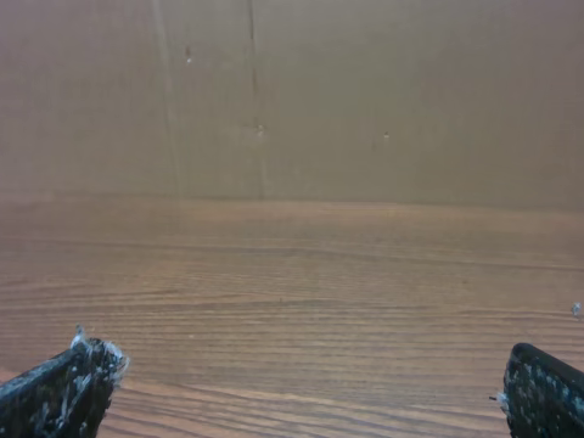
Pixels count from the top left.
Question: What's the depth of the cardboard wall seen at (416, 97) in this frame, in centimeters?
Answer: ~55.2 centimeters.

Question: Between point (445, 340) and point (262, 222), which is at greater depth?
Answer: Point (262, 222).

Question: Could you check which is nearer to the camera, point (287, 381) or point (424, 95)?
Answer: Point (287, 381).

